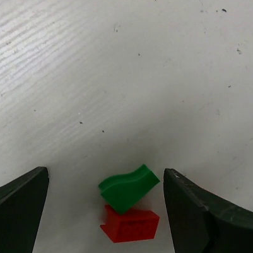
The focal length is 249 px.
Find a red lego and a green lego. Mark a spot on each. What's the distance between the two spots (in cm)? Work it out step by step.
Red lego: at (129, 225), depth ≈ 15.1 cm
Green lego: at (129, 186), depth ≈ 14.7 cm
Offset across the image ≈ 2.5 cm
Depth offset = 15.1 - 14.7 = 0.4 cm
Straight-line distance = √(offset across the image² + depth offset²) = √(2.5² + 0.4²) = 2.5 cm
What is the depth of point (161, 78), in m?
0.152
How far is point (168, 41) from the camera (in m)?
0.149
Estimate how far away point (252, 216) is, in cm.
7.8
